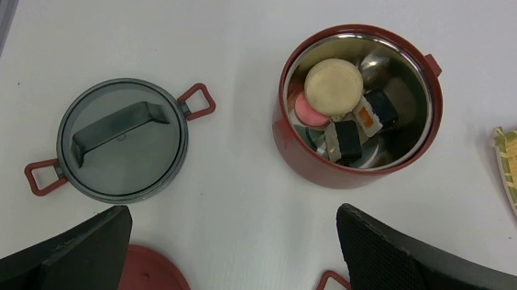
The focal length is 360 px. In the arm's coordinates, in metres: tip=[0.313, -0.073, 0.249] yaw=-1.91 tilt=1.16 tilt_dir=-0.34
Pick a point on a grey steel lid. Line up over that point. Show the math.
Grey steel lid: pixel (123, 133)
Going straight down, the gripper lands at: (229, 250)
Gap right in the image ≈ -0.107 m
Gap up in the image ≈ 0.111 m
Image right, in the arm's axes = (cos(yaw), sin(yaw)) = (cos(-1.91), sin(-1.91)) = (-0.333, -0.943)
Image up, in the arm's axes = (-sin(yaw), cos(yaw)) = (0.943, -0.333)
Move = gap right * image right + gap up * image up = -0.107 * (-0.333, -0.943) + 0.111 * (0.943, -0.333) = (0.140, 0.064) m
New position = tip + move = (0.313, -0.073) + (0.140, 0.064) = (0.453, -0.009) m
Distance to move = sqrt(0.140^2 + 0.064^2) = 0.154 m
Already lined up (within 0.02 m)? 0.154 >= 0.02, so no
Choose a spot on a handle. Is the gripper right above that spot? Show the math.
Handle: pixel (38, 165)
Going straight down, the gripper lands at: (229, 250)
Gap right in the image ≈ -0.209 m
Gap up in the image ≈ 0.088 m
Image right, in the arm's axes = (cos(yaw), sin(yaw)) = (cos(-1.91), sin(-1.91)) = (-0.333, -0.943)
Image up, in the arm's axes = (-sin(yaw), cos(yaw)) = (0.943, -0.333)
Move = gap right * image right + gap up * image up = -0.209 * (-0.333, -0.943) + 0.088 * (0.943, -0.333) = (0.153, 0.168) m
New position = tip + move = (0.313, -0.073) + (0.153, 0.168) = (0.466, 0.095) m
Distance to move = sqrt(0.153^2 + 0.168^2) = 0.227 m
Lined up (within 0.02 m)? 0.227 >= 0.02, so no
